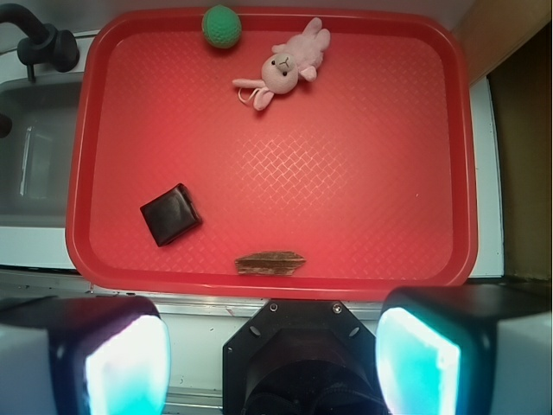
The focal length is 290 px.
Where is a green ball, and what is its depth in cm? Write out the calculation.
Pixel: (221, 25)
Edge pixels: (202, 27), (241, 27)
Apparent size = 241 - 202 = 39 px
True size: about 4.2 cm
Distance = focal length * true size / apparent size = 290 * 4.2 / 39 = 31.2 cm
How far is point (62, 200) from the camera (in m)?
0.31
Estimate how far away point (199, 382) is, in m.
0.28
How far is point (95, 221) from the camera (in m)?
0.30
